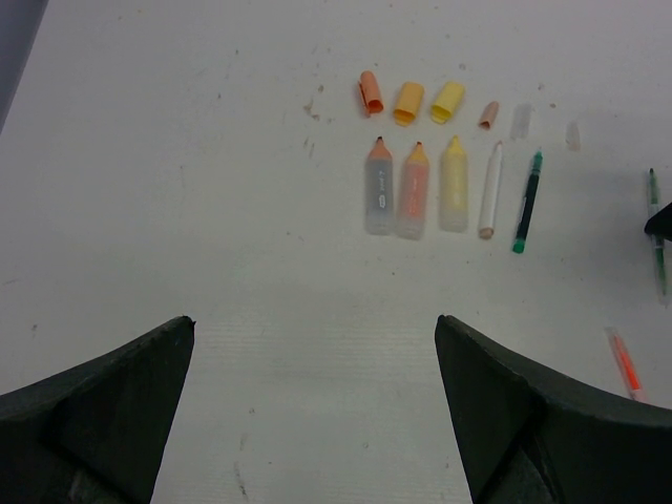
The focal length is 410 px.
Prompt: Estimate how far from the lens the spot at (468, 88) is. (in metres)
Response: 0.446

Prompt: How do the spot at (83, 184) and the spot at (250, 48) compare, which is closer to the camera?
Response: spot at (83, 184)

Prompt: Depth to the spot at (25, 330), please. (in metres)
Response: 0.332

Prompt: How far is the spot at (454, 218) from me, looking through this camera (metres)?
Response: 0.382

